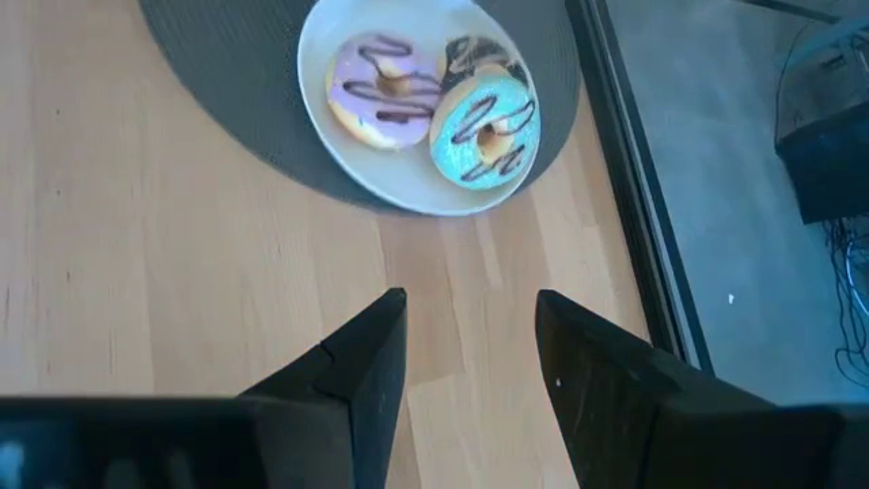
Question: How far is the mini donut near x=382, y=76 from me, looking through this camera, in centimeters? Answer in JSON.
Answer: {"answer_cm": 30.1}

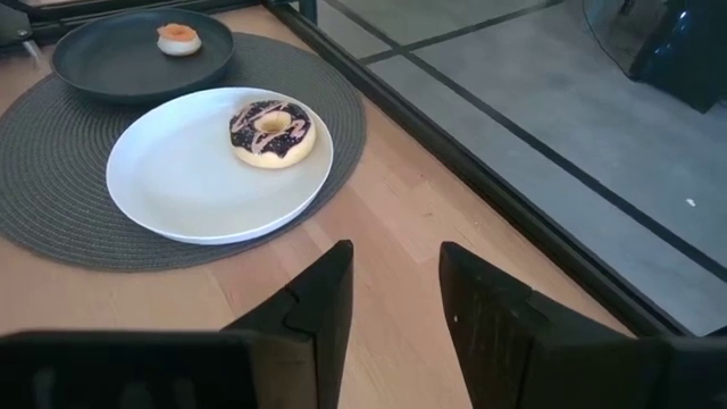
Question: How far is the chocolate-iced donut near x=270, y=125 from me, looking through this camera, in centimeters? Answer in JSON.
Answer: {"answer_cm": 35.4}

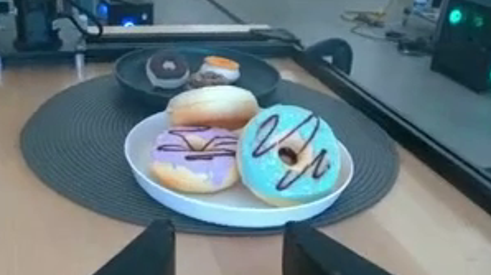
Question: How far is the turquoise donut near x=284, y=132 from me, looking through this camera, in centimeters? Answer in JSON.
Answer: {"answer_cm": 41.8}

